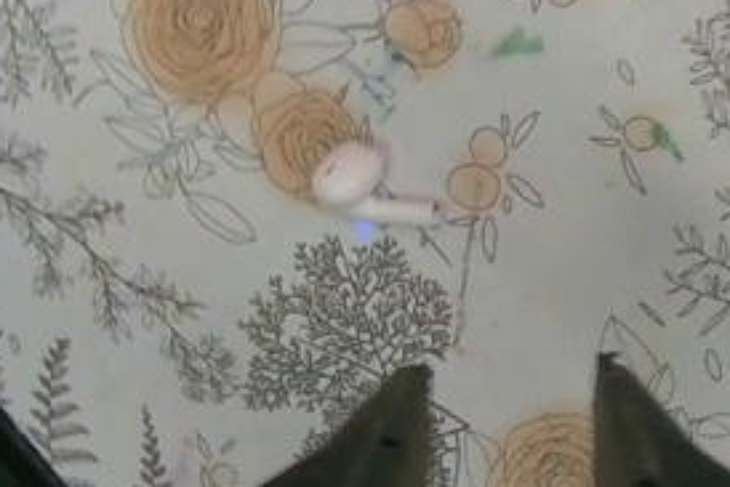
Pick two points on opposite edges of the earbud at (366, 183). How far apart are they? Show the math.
Physical span ~ 3.3 cm
Edge pixels: (320, 164), (441, 214)
Apparent span = sqrt((441 - 320)**2 + (214 - 164)**2) = 131 px
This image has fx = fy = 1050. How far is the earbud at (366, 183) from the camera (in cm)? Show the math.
Distance = focal length * physical span / apparent span = 1050 * 3.3 / 131 = 26.5 cm
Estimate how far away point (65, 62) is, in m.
0.27
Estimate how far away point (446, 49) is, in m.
0.25
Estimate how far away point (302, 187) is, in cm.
26.1
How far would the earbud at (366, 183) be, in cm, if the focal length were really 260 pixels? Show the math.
Distance = focal length * physical span / apparent span = 260 * 3.3 / 131 = 6.5 cm
